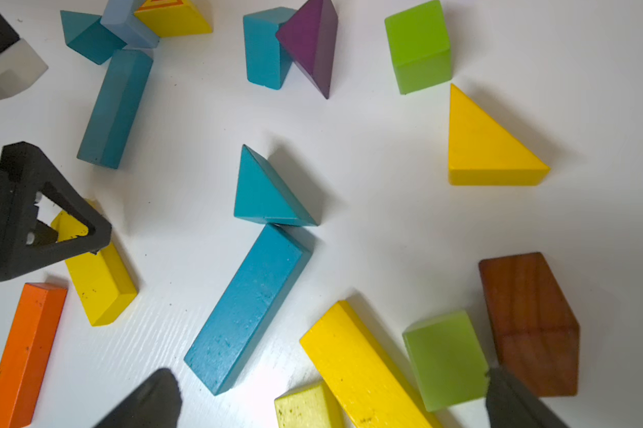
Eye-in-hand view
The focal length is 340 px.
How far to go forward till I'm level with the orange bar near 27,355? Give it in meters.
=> 0.11 metres
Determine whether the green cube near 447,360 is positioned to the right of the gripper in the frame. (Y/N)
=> Y
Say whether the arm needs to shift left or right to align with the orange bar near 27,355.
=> left
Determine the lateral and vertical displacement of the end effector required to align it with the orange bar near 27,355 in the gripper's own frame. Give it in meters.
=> 0.21 metres to the left, 0.12 metres down
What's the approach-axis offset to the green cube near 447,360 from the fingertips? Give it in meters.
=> 0.04 metres
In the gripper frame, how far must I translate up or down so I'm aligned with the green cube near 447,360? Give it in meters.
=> 0.04 metres down
